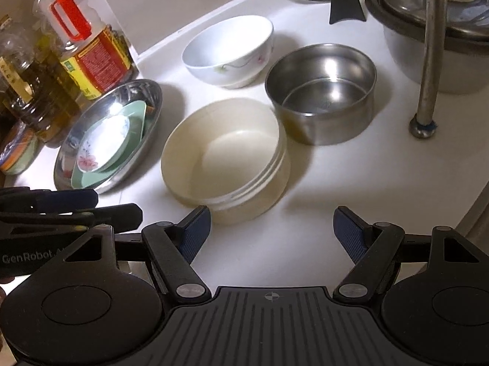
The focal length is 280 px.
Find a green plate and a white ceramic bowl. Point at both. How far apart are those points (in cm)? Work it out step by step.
Green plate: pixel (81, 180), depth ≈ 34.4 cm
White ceramic bowl: pixel (219, 53), depth ≈ 38.6 cm
Gap across the image ≈ 27.8 cm
Depth gap = 38.6 - 34.4 = 4.2 cm
Total distance = √(gap across the image² + depth gap²) = √(27.8² + 4.2²) = 28.1 cm
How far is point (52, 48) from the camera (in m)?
0.369
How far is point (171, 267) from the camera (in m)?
0.066
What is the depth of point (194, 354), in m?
0.037
